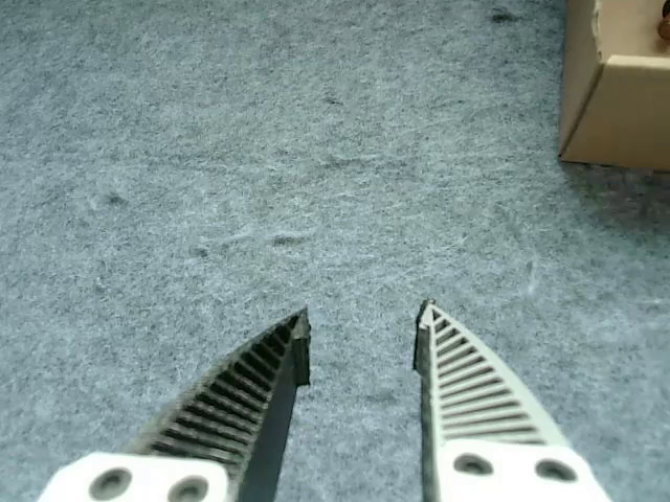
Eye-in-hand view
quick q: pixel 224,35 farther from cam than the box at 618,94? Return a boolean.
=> true
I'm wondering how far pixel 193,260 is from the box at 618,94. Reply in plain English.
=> Close to 17 centimetres.
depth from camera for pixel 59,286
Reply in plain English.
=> Pixel 59,286 sits about 20 centimetres away.
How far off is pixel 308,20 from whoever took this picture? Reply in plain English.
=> 25 centimetres from the camera.
